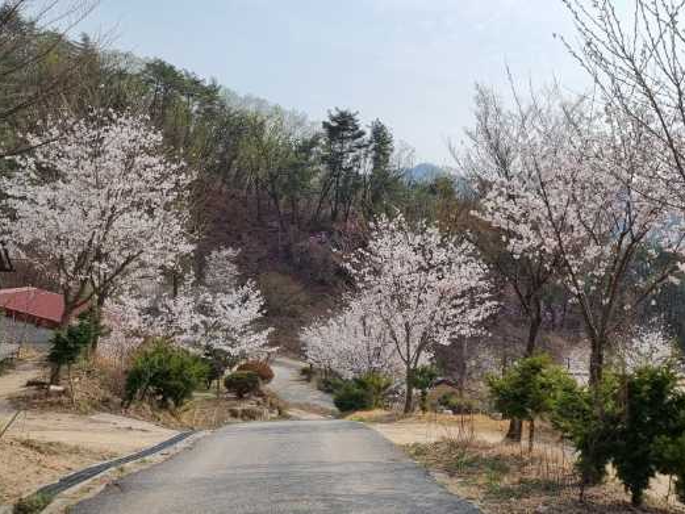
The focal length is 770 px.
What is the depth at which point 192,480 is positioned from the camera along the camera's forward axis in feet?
31.4

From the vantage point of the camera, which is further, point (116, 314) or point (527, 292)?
point (116, 314)

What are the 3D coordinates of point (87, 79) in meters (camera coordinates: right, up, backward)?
(-2.87, 2.01, -8.95)

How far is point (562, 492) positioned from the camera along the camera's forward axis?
8656mm

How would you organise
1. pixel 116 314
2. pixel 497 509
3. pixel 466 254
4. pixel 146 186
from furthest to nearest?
1. pixel 116 314
2. pixel 466 254
3. pixel 146 186
4. pixel 497 509

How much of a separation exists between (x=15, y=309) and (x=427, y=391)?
789 inches

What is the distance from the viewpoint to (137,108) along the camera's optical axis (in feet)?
91.3

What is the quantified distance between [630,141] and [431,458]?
5.98 metres

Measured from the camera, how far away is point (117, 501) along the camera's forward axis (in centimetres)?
794

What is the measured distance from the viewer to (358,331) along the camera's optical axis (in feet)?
132

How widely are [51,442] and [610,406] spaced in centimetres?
840

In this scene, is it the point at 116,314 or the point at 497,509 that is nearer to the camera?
the point at 497,509

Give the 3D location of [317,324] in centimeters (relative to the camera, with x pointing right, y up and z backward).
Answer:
(-165, -454, -5229)

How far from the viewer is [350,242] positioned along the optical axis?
199ft

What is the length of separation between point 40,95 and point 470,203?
69.0 ft

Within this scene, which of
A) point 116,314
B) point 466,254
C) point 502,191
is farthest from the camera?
point 116,314

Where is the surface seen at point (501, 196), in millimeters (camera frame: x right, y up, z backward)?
(3337, 1269, -15911)

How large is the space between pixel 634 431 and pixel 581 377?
17782mm

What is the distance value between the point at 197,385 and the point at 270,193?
52342mm

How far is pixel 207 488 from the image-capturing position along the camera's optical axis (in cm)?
885

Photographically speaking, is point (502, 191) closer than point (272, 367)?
Yes

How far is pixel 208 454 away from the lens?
13.1 metres

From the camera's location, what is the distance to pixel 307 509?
7464 millimetres
